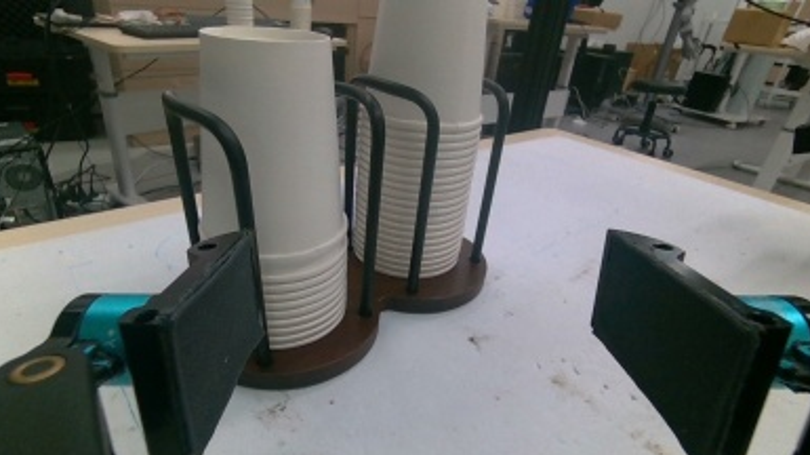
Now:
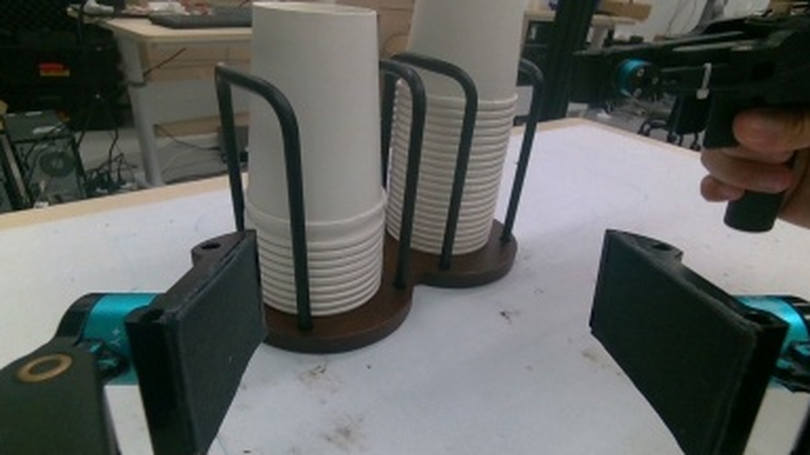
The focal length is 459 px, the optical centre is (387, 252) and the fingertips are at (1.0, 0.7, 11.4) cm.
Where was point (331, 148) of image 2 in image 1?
[284, 180]
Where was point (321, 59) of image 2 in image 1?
[271, 90]
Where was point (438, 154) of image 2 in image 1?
[401, 178]
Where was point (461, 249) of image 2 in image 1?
[429, 272]
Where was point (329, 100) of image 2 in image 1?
[281, 131]
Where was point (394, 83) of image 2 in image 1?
[356, 106]
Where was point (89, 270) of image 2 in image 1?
[40, 303]
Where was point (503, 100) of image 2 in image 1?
[467, 122]
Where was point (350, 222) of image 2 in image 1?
[307, 253]
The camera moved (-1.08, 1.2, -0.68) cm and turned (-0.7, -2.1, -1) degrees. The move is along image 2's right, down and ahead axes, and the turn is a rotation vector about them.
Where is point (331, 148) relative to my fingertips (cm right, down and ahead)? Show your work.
Same point in image 1: (284, 180)
Lens distortion: small
Without the rotation = (284, 180) rotated by (0.7, 2.1, 1) degrees = (303, 173)
Parallax in x = 303 - 331 = -28 px
Pixels from centre = 303 - 387 = -84 px
Depth = (focal length × move right - pixels from centre × move ahead) / parallax = (459 × (-1.08) - (-84) × (-0.68)) / (-28) = (-495.72 - 57.12) / (-28) = -552.84 / (-28) = 19.7 cm
Right of the camera = (x - centre x) × depth / focal length = (331 - 387) × 19.7 / 459 = -2.4 cm
Down from the camera = (y - centre y) × depth / focal length = (148 - 252) × 19.7 / 459 = -4.5 cm
Offset = (right, down, depth) - fingertips = (-2.4, -4.5, 19.7) - (1.0, 0.7, 11.4) = (-3.4, -5.2, 8.3) cm
If I closed now, would that point be between the fingertips? no
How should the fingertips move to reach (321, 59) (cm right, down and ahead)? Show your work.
Same point in image 1: (271, 90)
Lens distortion: small
Without the rotation = (271, 90) rotated by (0.7, 2.1, 1) degrees = (291, 83)
Parallax in x = 291 - 321 = -30 px
Pixels from centre = 291 - 387 = -96 px
Depth = (focal length × move right - pixels from centre × move ahead) / parallax = (459 × (-1.08) - (-96) × (-0.68)) / (-30) = (-495.72 - 65.28) / (-30) = -561 / (-30) = 18.7 cm
Right of the camera = (x - centre x) × depth / focal length = (321 - 387) × 18.7 / 459 = -2.7 cm
Down from the camera = (y - centre y) × depth / focal length = (59 - 252) × 18.7 / 459 = -7.9 cm
Offset = (right, down, depth) - fingertips = (-2.7, -7.9, 18.7) - (1.0, 0.7, 11.4) = (-3.7, -8.6, 7.3) cm
If I closed now, would that point be between the fingertips? no
